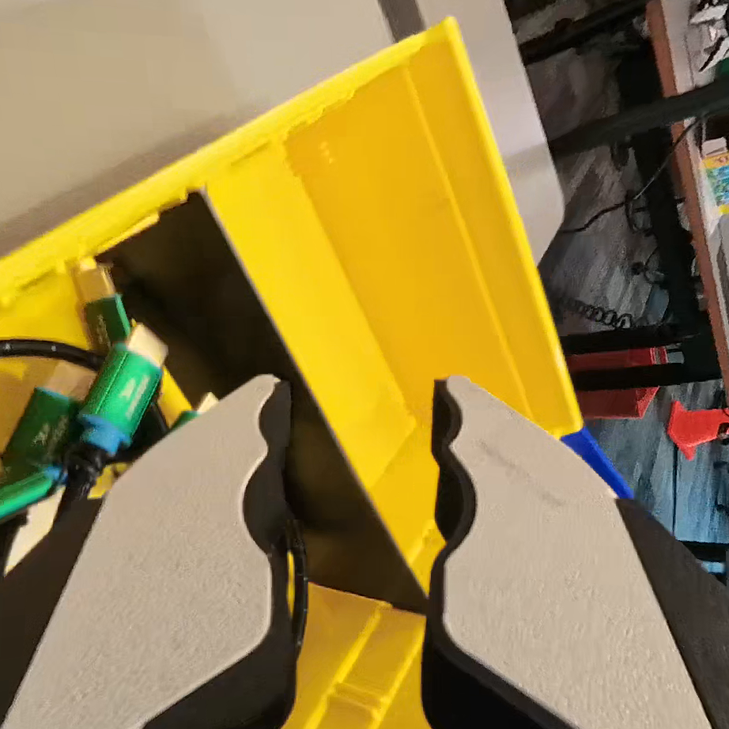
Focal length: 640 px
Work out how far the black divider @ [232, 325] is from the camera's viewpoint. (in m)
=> I'd say 0.223 metres.
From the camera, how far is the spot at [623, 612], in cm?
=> Roughly 7.3 centimetres.
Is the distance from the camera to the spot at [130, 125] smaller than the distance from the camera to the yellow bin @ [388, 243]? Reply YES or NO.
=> YES
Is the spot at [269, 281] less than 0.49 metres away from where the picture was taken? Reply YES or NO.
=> YES
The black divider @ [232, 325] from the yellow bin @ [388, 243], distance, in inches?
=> Straight line: 5.5 inches.
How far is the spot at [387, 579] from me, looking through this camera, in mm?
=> Roughly 274 millimetres.
